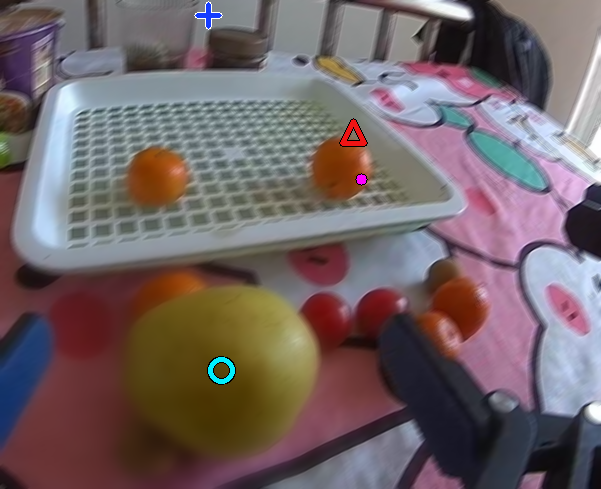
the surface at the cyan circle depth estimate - 117 mm
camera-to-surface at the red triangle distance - 387 mm
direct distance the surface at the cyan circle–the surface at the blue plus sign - 1657 mm
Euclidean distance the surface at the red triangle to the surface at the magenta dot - 127 mm
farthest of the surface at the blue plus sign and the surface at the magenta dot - the surface at the blue plus sign
